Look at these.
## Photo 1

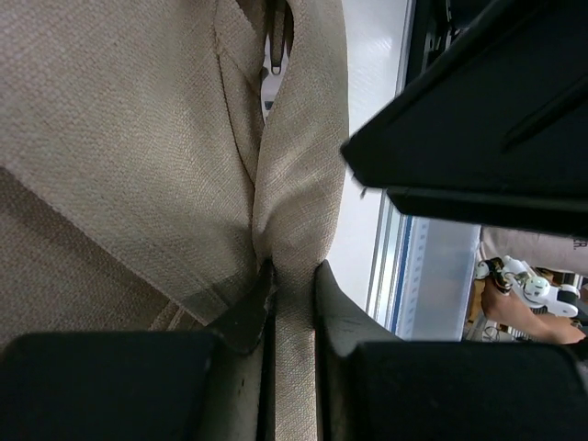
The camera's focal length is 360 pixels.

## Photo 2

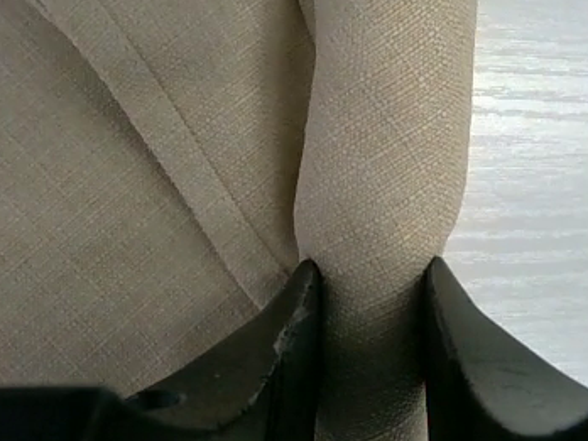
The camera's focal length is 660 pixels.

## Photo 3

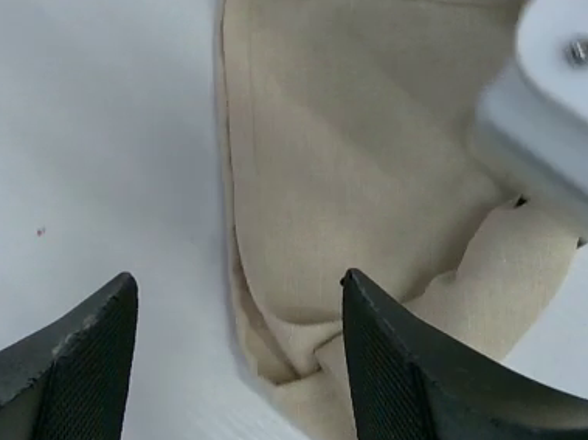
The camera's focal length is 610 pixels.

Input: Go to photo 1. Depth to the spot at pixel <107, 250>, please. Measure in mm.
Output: 95mm.
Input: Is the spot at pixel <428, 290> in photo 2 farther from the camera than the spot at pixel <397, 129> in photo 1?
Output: Yes.
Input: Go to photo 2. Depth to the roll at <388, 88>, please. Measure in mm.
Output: 135mm.
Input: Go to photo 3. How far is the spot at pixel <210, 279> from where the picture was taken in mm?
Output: 247mm.
